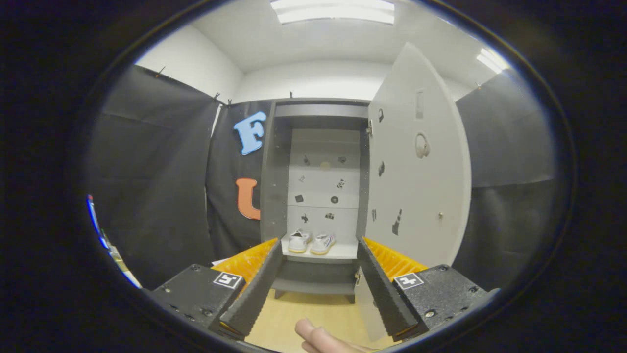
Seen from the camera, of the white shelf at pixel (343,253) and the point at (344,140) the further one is the point at (344,140).
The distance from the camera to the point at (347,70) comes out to fifty-one inches.
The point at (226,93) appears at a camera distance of fifty inches.
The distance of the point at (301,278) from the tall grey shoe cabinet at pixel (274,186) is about nineteen inches.
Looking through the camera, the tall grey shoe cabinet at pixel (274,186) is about twenty-four inches away.
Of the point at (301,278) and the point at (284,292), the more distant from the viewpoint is the point at (301,278).
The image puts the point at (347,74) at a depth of fifty inches.
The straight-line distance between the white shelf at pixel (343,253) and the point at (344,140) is twenty-three inches.
